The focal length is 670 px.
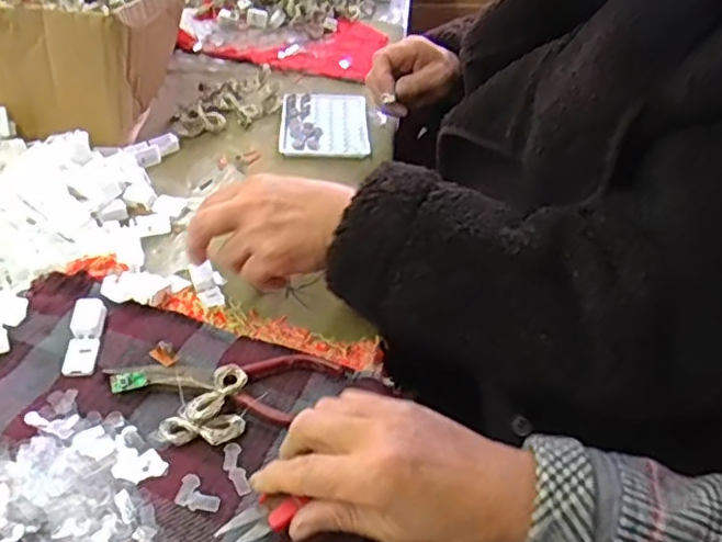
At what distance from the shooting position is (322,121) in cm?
73.1

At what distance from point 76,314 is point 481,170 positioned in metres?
0.37

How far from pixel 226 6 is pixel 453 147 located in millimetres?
492

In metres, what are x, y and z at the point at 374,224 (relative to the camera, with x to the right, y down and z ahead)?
(0.009, -0.031, 0.444)

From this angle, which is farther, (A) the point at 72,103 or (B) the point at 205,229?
(A) the point at 72,103

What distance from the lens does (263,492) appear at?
359 mm

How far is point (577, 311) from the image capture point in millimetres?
424

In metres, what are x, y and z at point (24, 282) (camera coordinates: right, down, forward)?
(-0.252, 0.009, 0.503)

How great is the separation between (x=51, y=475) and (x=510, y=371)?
28.7 cm

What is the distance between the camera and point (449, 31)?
71.8 centimetres

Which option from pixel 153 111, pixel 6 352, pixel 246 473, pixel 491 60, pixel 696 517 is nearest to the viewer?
pixel 696 517

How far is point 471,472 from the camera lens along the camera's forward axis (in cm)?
33.9

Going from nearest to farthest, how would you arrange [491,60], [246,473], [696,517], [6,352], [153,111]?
[696,517], [246,473], [6,352], [491,60], [153,111]

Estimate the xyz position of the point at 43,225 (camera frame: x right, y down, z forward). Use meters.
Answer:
(-0.260, -0.037, 0.550)

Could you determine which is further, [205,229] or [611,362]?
[205,229]

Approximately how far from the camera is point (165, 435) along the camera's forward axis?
404 millimetres

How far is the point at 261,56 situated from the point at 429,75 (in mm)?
285

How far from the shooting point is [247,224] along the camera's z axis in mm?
475

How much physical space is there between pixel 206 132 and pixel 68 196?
188 mm

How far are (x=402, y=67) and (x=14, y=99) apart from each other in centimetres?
36.2

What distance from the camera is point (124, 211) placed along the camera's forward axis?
1.946 feet

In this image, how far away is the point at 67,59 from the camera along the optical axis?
1.964ft

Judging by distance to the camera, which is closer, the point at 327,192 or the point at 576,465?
the point at 576,465
